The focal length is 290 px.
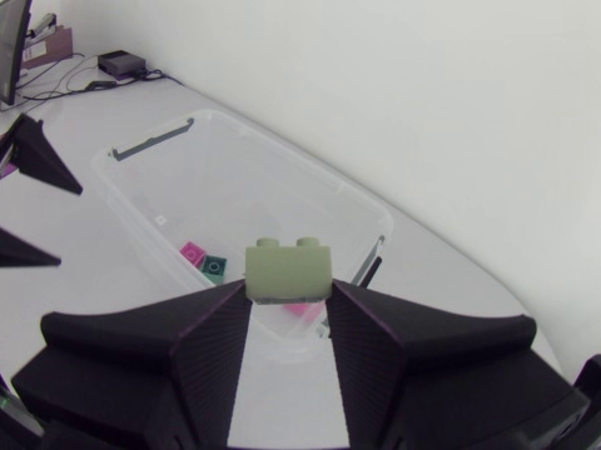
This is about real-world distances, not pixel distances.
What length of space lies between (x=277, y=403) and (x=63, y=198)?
48.7 centimetres

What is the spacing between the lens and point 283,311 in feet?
1.224

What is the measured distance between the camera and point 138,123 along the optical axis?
1.925ft

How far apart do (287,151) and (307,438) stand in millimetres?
340

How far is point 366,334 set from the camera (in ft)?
0.204

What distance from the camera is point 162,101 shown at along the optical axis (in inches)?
26.80

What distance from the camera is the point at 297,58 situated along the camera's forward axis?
54.5cm

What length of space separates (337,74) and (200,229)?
0.402 meters

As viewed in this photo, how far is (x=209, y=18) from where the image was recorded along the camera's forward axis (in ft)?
1.948

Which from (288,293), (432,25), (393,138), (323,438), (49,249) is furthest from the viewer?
(393,138)

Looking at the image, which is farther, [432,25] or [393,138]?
[393,138]

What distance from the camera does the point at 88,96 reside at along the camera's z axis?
24.88 inches

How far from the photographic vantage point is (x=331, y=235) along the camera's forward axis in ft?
1.125

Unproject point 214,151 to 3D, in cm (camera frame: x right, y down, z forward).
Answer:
(-12.3, -10.4, 38.7)

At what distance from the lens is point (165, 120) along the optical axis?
0.622m

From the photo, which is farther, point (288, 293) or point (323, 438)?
point (323, 438)

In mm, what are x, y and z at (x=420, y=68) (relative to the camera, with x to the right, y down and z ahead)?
(219, -280, 425)

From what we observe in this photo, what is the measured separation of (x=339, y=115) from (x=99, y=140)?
548mm

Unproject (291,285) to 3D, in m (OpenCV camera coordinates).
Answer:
(-0.003, 0.023, 0.106)

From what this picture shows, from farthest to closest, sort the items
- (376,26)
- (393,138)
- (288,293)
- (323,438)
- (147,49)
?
(147,49)
(393,138)
(376,26)
(323,438)
(288,293)

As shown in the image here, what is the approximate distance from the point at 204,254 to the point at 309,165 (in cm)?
18.7

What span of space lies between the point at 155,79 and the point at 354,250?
87.5 centimetres

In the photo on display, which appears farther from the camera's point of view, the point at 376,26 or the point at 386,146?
the point at 386,146
